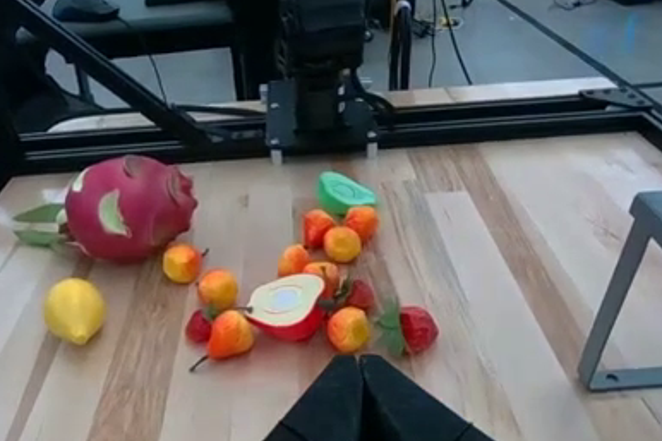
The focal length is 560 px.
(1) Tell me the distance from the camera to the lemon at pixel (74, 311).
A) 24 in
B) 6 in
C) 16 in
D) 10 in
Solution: C) 16 in
